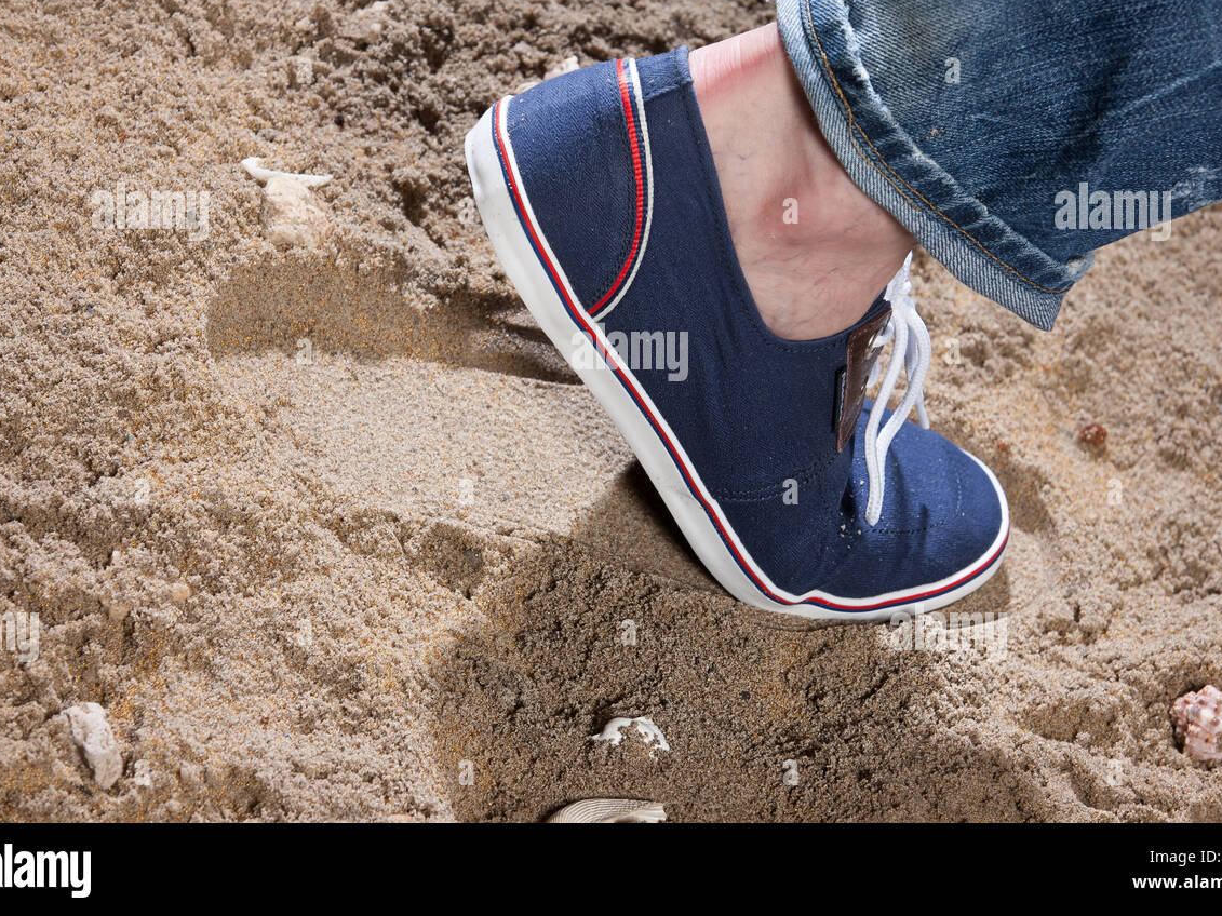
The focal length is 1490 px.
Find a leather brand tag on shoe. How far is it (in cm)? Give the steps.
Position in the image: (856, 376)
Edge pixels: (835, 452), (886, 307)
Size in pixels = √((886 − 835)² + (452 − 307)²) = 154 px
True size ≈ 6.1 cm
Depth = focal length × true size / size in pixels = 1490 × 6.1 / 154 = 59.0 cm
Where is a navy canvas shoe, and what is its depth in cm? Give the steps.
Position in the image: (717, 360)
Edge pixels: (507, 99), (932, 605)
Size in pixels = √((932 − 507)² + (605 − 99)²) = 661 px
True size ≈ 25.7 cm
Depth = focal length × true size / size in pixels = 1490 × 25.7 / 661 = 57.9 cm
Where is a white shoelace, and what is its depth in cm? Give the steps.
Position in the image: (898, 362)
Edge pixels: (873, 522), (910, 252)
Size in pixels = √((910 − 873)² + (522 − 252)²) = 273 px
True size ≈ 11.5 cm
Depth = focal length × true size / size in pixels = 1490 × 11.5 / 273 = 62.8 cm
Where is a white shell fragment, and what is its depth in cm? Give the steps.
Position in the image: (609, 811)
Edge pixels: (547, 819), (662, 810)
Size in pixels = √((662 − 547)² + (819 − 810)²) = 115 px
True size ≈ 4.3 cm
Depth = focal length × true size / size in pixels = 1490 × 4.3 / 115 = 55.7 cm
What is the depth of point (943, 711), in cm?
60.0
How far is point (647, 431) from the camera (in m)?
0.59
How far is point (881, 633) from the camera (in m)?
0.63
